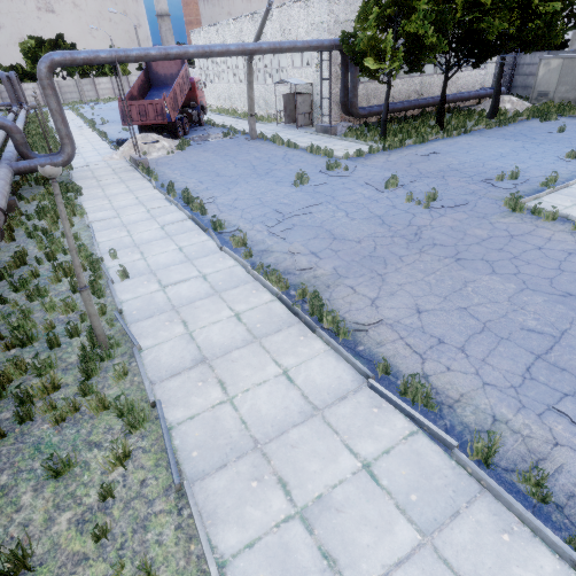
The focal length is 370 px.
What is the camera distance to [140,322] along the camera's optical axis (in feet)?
25.1

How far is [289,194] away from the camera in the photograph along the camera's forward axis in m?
14.2

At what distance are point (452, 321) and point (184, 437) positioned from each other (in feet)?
17.0

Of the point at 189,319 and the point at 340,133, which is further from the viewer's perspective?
the point at 340,133

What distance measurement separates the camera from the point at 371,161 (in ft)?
58.3

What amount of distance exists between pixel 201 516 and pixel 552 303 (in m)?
7.37

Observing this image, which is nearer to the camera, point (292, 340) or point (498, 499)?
point (498, 499)

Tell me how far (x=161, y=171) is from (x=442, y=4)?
17.3 m

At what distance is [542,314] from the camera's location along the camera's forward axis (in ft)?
23.2

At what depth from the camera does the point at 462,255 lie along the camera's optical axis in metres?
9.25

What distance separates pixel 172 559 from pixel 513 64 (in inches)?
1750

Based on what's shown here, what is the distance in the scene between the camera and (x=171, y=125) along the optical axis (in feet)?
82.6

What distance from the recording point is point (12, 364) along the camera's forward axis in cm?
645

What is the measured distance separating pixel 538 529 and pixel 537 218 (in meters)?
9.61

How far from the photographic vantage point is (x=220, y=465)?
488 centimetres

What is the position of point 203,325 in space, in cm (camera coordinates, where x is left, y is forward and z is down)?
(170, 746, 75)

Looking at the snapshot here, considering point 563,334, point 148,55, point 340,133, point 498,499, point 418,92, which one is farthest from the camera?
point 418,92

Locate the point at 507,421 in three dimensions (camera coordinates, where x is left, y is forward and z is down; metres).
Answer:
(-3.07, 5.15, 1.86)

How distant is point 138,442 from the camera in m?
5.25

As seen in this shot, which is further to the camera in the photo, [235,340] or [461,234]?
[461,234]

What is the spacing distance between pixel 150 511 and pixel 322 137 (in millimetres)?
23424

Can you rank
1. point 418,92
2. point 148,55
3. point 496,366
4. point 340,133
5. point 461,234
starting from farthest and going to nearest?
point 418,92, point 340,133, point 148,55, point 461,234, point 496,366

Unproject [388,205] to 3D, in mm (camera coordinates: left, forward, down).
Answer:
(-3445, 12496, -2820)
